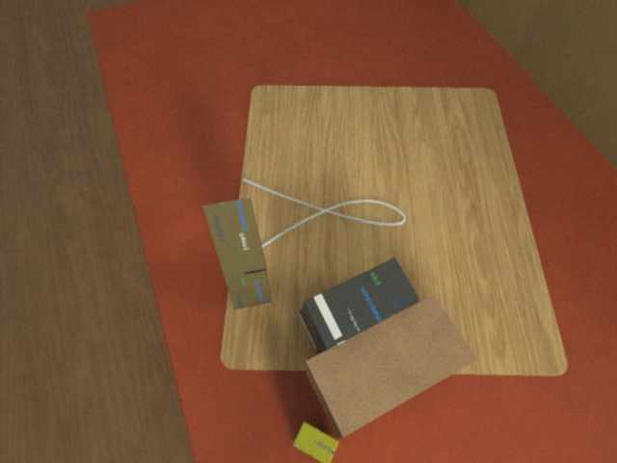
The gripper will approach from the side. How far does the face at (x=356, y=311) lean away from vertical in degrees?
About 79 degrees
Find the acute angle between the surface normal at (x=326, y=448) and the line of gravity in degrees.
About 0 degrees
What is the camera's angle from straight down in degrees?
About 28 degrees
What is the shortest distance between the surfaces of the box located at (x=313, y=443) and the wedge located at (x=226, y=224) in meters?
About 0.128m
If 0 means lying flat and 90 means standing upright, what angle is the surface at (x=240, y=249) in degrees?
About 69 degrees
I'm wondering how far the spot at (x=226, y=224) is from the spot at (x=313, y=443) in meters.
About 0.195m
